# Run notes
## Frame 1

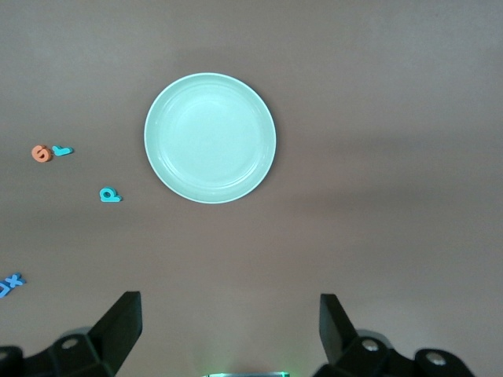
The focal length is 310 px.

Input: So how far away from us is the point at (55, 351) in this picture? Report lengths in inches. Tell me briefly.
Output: The camera depth at the point at (55, 351) is 4.0 inches.
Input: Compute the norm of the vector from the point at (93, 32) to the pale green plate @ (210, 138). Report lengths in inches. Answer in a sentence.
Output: Measured point to point, the point at (93, 32) and the pale green plate @ (210, 138) are 8.7 inches apart.
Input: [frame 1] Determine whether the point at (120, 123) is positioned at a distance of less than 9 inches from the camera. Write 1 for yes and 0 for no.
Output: 0
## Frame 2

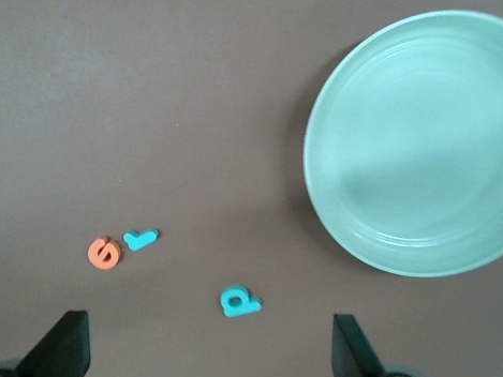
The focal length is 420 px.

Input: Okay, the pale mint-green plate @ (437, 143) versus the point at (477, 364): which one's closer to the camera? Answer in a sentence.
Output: The nearer to the camera, of the pale mint-green plate @ (437, 143) and the point at (477, 364), is the pale mint-green plate @ (437, 143).
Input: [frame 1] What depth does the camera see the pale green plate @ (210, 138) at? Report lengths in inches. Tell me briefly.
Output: The pale green plate @ (210, 138) sits 18.8 inches from the camera.
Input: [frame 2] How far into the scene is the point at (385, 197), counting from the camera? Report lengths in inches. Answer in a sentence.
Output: Measured from the camera, the point at (385, 197) is 13.2 inches away.
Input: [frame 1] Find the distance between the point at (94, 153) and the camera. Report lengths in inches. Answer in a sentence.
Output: The z-distance from the camera to the point at (94, 153) is 19.2 inches.
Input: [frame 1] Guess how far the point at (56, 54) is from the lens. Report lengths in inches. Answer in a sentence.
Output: The z-distance from the camera to the point at (56, 54) is 17.2 inches.
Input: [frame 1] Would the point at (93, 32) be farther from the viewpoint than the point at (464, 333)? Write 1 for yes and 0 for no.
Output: 0
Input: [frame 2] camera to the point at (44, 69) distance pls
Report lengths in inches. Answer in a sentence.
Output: Along the camera's viewing axis, the point at (44, 69) is 12.2 inches out.
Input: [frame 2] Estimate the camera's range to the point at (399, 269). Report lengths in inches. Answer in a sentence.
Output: The point at (399, 269) lies at roughly 13.0 inches from the camera.
